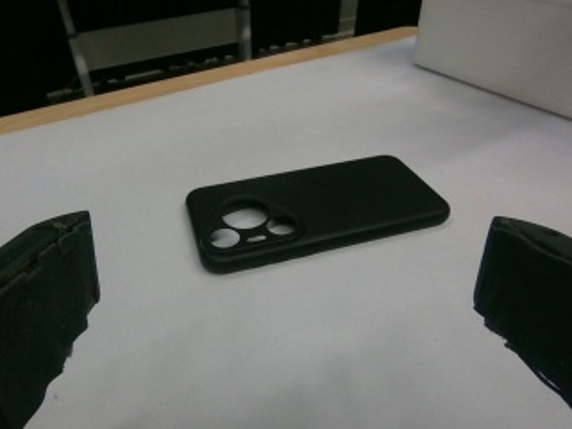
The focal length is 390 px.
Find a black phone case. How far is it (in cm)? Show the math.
Location: (340, 204)
Endpoints: (196, 234), (427, 187)
Apparent size = sqrt((427 - 196)^2 + (234 - 187)^2) = 236 px
Actual size: about 16.0 cm
Distance = focal length * actual size / apparent size = 390 * 16.0 / 236 = 26.4 cm
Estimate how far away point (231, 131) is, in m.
0.356
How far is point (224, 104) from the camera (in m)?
0.402
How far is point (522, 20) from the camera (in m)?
0.354
